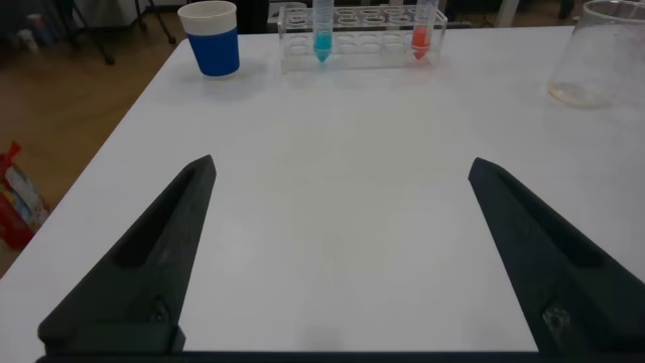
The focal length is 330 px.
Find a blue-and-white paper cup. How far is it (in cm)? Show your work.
Pixel: (209, 20)
Edges: (190, 40), (237, 37)
Span in the image = √((237 − 190)² + (40 − 37)²) = 47 px
True span ≈ 6.4 cm
Distance = focal length × true span ÷ span in the image = 330 × 6.4 ÷ 47 = 44.9 cm
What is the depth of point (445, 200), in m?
0.304
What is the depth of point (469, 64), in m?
0.511
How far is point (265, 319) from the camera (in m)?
0.227
